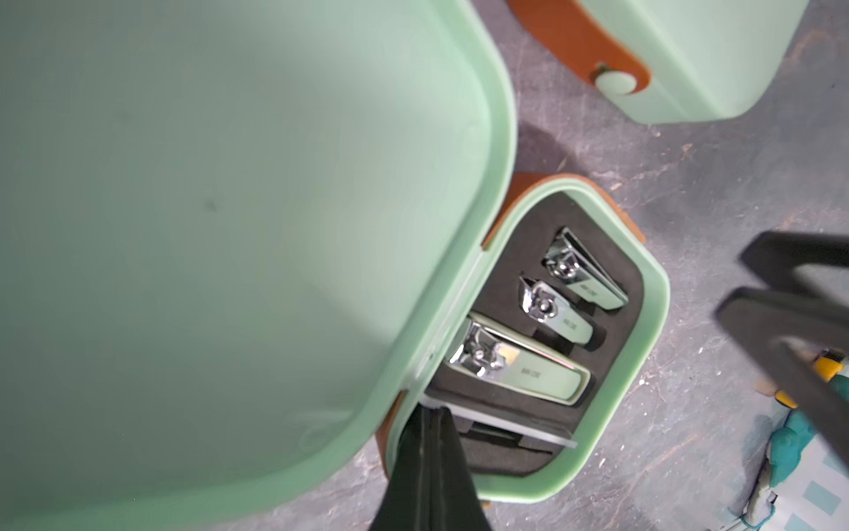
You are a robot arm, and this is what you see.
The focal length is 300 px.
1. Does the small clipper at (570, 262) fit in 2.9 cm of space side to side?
yes
